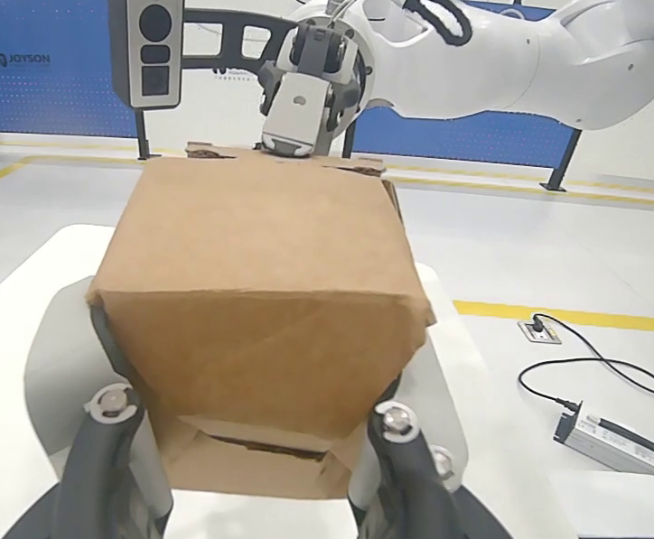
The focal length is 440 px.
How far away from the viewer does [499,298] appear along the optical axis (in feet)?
6.129

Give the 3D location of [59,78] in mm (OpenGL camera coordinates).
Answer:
(-1753, 1275, -2709)

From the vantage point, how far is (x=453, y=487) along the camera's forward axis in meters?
0.085

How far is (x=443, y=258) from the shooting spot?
214.3 centimetres

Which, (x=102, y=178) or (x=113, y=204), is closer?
(x=113, y=204)

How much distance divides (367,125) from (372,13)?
2776 millimetres

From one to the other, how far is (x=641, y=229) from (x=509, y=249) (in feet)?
3.191

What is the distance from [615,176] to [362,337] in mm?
3798

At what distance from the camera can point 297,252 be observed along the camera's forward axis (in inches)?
3.80

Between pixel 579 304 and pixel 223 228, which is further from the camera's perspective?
pixel 579 304

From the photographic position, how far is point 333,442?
10.8 cm

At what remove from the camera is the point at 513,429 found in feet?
1.406

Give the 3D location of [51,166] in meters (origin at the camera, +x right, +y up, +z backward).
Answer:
(-1.816, 0.700, -2.679)

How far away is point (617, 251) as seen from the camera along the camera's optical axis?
7.821 ft

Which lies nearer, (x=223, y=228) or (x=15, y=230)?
(x=223, y=228)

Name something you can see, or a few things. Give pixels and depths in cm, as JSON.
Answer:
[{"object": "carton", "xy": [256, 283], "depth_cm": 8.8}]

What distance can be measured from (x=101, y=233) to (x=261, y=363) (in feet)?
2.122

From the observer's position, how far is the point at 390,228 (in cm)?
10.6
